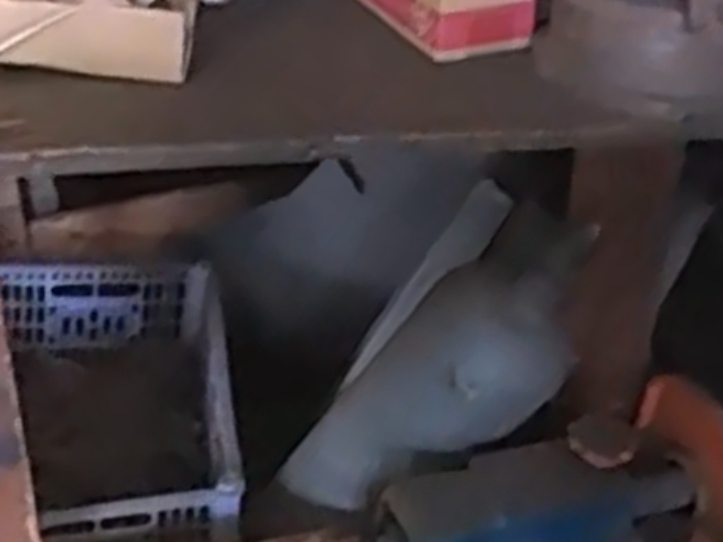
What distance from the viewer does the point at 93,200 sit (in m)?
1.934

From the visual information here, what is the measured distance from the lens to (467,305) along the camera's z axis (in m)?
1.104

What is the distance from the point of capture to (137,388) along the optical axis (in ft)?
5.276

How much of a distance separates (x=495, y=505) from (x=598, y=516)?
113mm

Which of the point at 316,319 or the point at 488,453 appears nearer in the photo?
the point at 488,453

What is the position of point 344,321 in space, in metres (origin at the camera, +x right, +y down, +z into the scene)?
(-0.024, 0.072, 1.772)

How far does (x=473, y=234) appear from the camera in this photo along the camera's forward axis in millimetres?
1404

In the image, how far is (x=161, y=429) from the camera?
5.177ft

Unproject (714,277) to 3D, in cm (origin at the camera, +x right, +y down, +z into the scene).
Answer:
(42.5, 0.7, 147.8)

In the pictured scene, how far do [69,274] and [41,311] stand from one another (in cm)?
7.4

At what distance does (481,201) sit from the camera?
138.5 cm

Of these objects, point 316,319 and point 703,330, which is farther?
point 316,319

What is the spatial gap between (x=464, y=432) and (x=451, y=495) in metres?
0.130

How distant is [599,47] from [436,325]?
29.1 cm

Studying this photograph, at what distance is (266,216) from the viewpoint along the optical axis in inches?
71.61

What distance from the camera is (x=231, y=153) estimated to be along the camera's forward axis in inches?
41.49

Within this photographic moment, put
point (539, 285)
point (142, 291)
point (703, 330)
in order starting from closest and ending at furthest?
point (539, 285)
point (703, 330)
point (142, 291)

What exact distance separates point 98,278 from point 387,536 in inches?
25.91

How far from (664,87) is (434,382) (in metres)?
0.358

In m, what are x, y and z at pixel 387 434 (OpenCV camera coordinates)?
(0.027, 0.171, 1.300)

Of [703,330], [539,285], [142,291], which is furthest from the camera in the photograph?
[142,291]

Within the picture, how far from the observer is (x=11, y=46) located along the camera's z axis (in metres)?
1.099

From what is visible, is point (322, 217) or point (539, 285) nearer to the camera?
point (539, 285)
